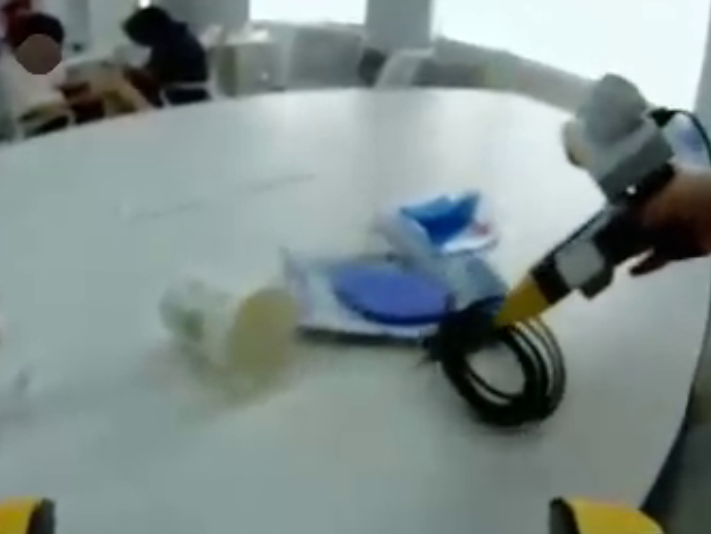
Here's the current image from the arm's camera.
(1) To bring the blue disc horizontally closer to the paper cup, is moving it rightward in the image the wrong way?
Solution: yes
(2) If the photo were cut vertically halfway between the paper cup and the blue disc, would the paper cup be on the right or left piece?
Solution: left
